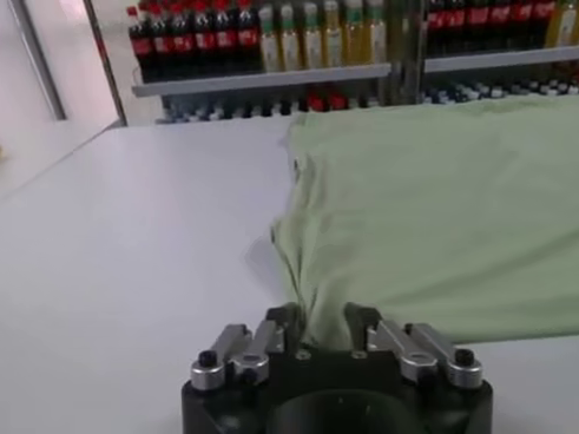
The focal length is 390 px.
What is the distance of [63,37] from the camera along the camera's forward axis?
180.5 cm

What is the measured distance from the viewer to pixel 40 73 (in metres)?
1.838

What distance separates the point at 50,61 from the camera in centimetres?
187.1

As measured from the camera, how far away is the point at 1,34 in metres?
1.739

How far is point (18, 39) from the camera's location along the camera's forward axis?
1.760 metres

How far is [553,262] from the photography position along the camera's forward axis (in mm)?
290

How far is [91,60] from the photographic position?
1858 millimetres

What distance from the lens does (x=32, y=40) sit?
1.777m
